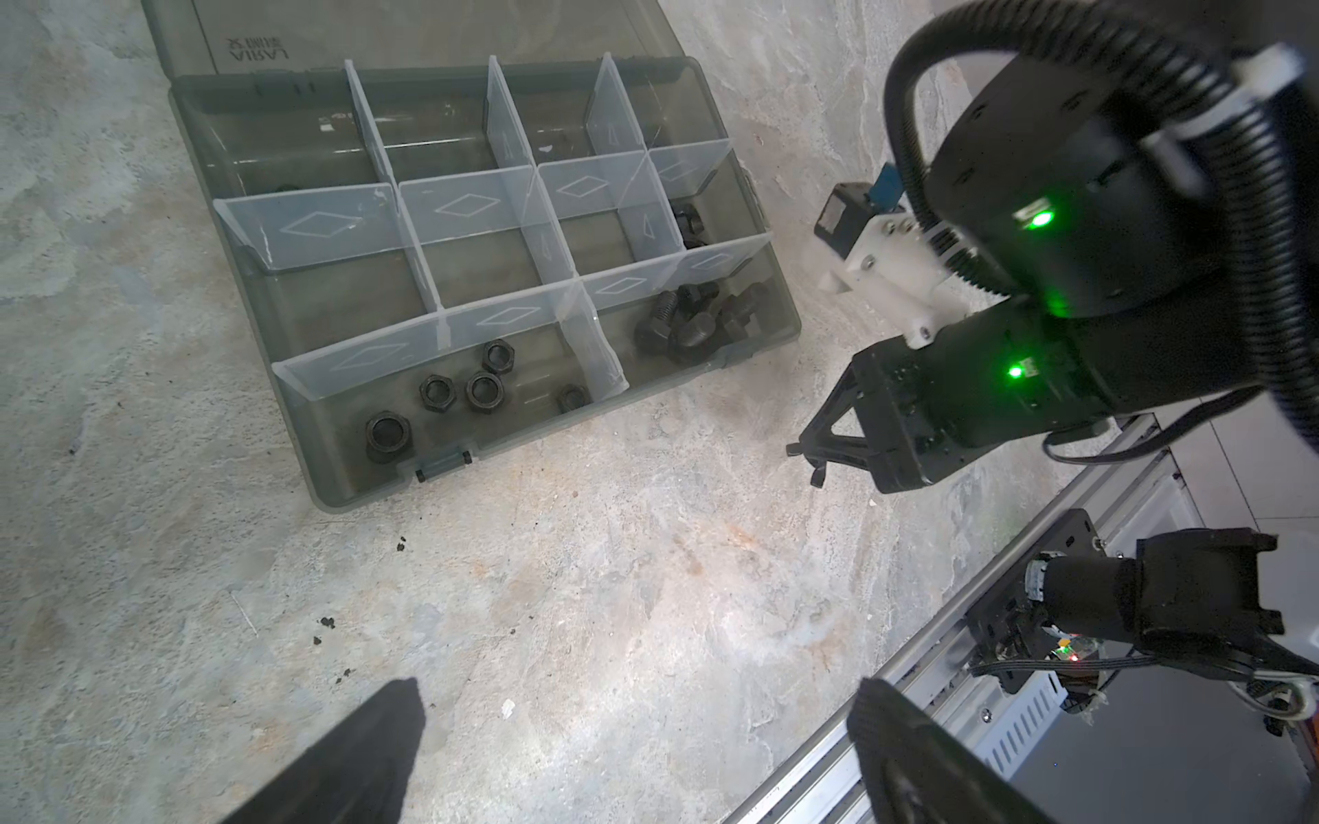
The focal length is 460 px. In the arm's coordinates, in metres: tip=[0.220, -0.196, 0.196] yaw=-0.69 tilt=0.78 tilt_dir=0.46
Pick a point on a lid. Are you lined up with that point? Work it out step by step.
Lid: at (213, 36)
Where the gripper would land if lowered straight down: (519, 600)
Offset right in the image: about -0.174 m
Offset up in the image: about 0.271 m
Image right, in the arm's axes = (cos(yaw), sin(yaw)) = (cos(-0.69), sin(-0.69)) = (0.771, -0.637)
Image up, in the arm's axes = (-sin(yaw), cos(yaw)) = (0.637, 0.771)
Move = offset right * image right + offset up * image up = -0.174 * (0.771, -0.637) + 0.271 * (0.637, 0.771) = (0.038, 0.320) m
Target = tip + move = (0.220, -0.196) + (0.038, 0.320) = (0.258, 0.124) m
Length of the move = sqrt(0.038^2 + 0.320^2) = 0.322 m
Lined up (within 0.02 m)? 0.322 >= 0.02, so no
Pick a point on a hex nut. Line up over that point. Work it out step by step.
Hex nut: at (497, 358)
Where the gripper would land if lowered straight down: (519, 600)
Offset right in the image: about -0.022 m
Offset up in the image: about 0.131 m
Image right, in the arm's axes = (cos(yaw), sin(yaw)) = (cos(-0.69), sin(-0.69)) = (0.771, -0.637)
Image up, in the arm's axes = (-sin(yaw), cos(yaw)) = (0.637, 0.771)
Move = offset right * image right + offset up * image up = -0.022 * (0.771, -0.637) + 0.131 * (0.637, 0.771) = (0.066, 0.115) m
Target = tip + move = (0.220, -0.196) + (0.066, 0.115) = (0.286, -0.081) m
Length of the move = sqrt(0.066^2 + 0.115^2) = 0.133 m
Lined up before the move (within 0.02 m)? 0.133 >= 0.02, so no
